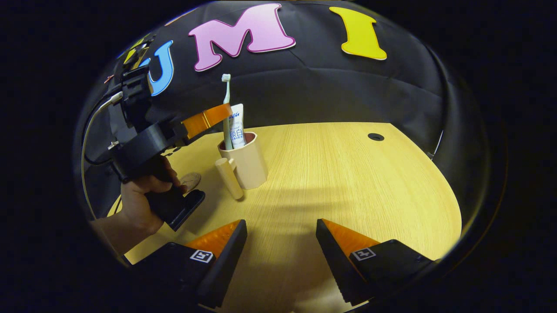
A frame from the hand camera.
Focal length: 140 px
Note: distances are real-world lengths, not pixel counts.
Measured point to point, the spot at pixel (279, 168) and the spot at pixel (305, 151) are 9.1 cm apart.
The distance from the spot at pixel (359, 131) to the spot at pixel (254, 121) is 39.7 cm.
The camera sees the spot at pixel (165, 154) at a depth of 58.9 cm.
